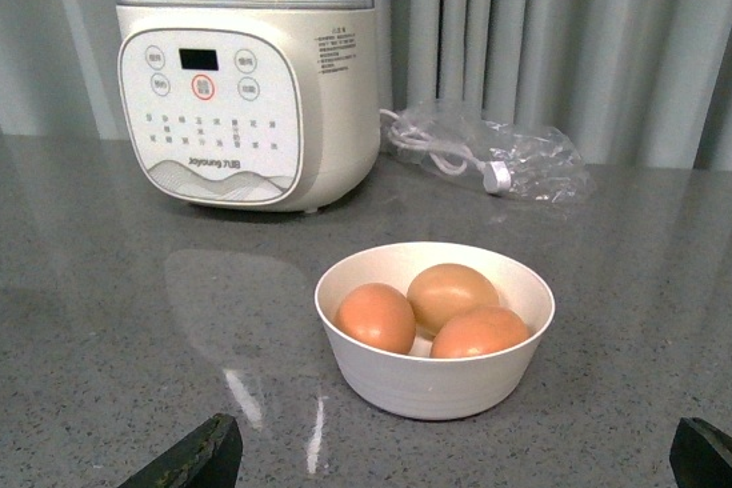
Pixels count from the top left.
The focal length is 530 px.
<question>left or right of the gripper, the smooth orange-brown egg @ (x=446, y=291)?
(a) left (b) right</question>
<answer>(b)</answer>
<question>What is the depth gap between the gripper fingertips and the smooth orange-brown egg @ (x=446, y=291), along the approach direction only?
(a) 172 mm (b) 118 mm</question>
<answer>(a)</answer>
<question>What is the remaining forward travel for the fingers to reach the white bowl @ (x=416, y=386)?
(a) 148 mm (b) 105 mm (c) 75 mm</question>
<answer>(b)</answer>
